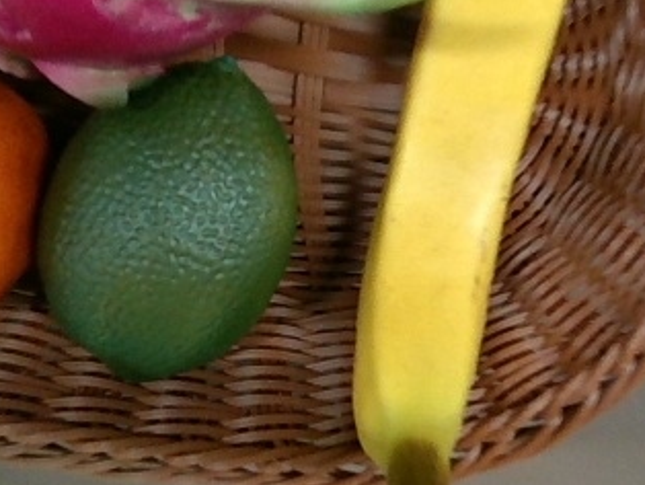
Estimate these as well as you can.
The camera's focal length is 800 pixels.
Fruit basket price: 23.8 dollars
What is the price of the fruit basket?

The fruit basket costs 23.8 dollars.

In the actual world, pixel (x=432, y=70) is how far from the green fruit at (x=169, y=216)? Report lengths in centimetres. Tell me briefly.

Estimated: 7.5 cm.

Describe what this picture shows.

A close-up of a woven basket holding a green lime-like fruit, a yellow banana, part of an orange item and part of a pink and green item.

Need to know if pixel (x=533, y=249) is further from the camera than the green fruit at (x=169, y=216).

yes

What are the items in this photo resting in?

They are resting in a brown woven wicker basket.

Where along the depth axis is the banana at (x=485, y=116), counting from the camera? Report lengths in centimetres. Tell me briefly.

Around 19.6 cm.

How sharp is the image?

The image is somewhat soft and slightly blurry.

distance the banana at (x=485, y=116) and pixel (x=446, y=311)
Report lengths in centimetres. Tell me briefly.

Best guess: 5.0 cm.

